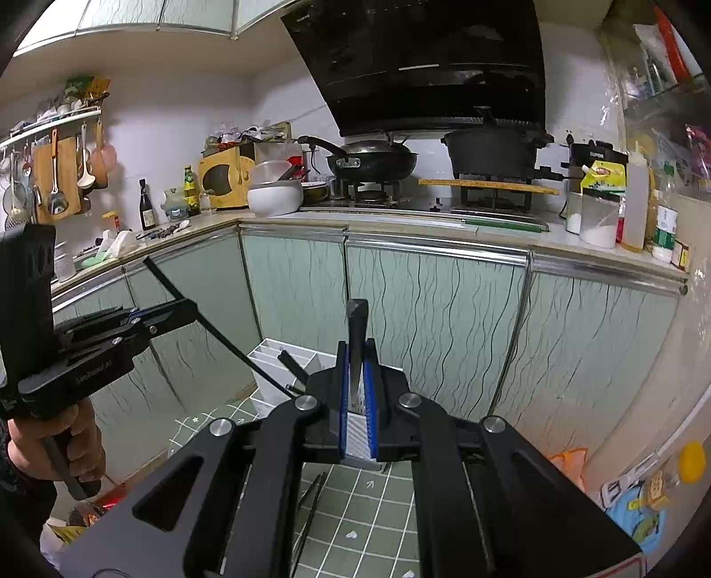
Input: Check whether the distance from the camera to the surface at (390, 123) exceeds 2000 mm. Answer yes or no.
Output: No
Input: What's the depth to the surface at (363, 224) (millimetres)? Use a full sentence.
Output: The camera is separated from the surface at (363, 224) by 653 mm.
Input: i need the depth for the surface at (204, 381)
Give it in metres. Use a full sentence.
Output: The surface at (204, 381) has a depth from the camera of 0.868 m.
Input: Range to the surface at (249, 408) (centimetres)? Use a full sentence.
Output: The depth of the surface at (249, 408) is 52.1 cm.
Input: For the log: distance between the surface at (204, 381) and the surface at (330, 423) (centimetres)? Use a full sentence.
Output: The real-world distance between the surface at (204, 381) and the surface at (330, 423) is approximately 101.7 cm.
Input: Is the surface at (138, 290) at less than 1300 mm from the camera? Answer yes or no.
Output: Yes
